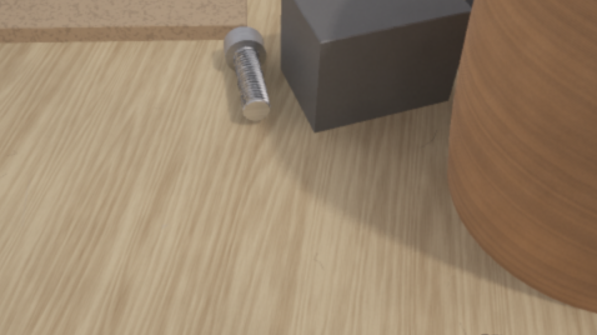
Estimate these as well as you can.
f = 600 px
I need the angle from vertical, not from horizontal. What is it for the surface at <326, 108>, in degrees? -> 0°
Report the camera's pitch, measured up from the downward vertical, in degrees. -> 41°
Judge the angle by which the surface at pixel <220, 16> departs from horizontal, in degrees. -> 0°
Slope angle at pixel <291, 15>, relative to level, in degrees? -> 90°
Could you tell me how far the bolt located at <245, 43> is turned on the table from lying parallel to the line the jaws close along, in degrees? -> 82°
